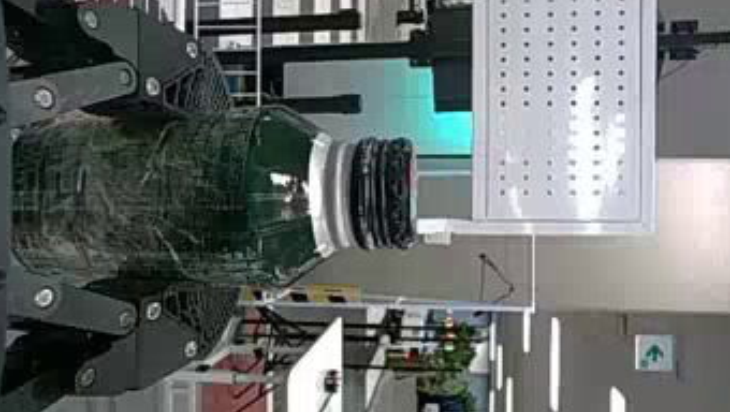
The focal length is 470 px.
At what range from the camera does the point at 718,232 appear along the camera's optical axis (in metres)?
1.915

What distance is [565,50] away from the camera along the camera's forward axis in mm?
483

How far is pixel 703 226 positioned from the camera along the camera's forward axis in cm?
192.7

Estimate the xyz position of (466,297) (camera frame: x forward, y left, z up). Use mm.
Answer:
(2132, -472, -420)

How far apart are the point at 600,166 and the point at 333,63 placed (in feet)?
6.354

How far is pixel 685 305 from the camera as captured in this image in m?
1.943

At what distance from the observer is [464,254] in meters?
2.131

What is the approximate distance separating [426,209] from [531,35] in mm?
1690

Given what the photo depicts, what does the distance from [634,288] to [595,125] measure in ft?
6.000

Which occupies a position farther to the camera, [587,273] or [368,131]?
[368,131]

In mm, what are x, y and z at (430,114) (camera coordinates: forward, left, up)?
(2190, -312, 434)

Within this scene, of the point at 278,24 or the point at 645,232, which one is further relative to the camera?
the point at 278,24

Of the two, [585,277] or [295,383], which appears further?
[585,277]

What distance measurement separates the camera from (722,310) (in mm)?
1915

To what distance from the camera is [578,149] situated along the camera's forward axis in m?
0.485

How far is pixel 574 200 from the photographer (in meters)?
0.488

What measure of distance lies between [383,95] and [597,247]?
121.0 cm

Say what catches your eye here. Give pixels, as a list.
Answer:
- black cap (387,194)
